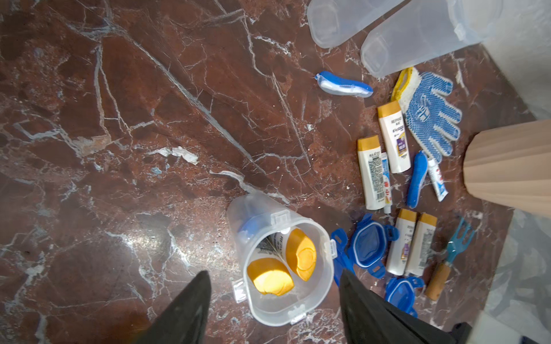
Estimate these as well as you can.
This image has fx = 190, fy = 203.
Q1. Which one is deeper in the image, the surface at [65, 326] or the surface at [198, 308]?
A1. The surface at [65, 326]

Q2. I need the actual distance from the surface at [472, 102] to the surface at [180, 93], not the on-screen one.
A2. 24.6 inches

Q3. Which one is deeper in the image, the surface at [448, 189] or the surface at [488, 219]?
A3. The surface at [488, 219]

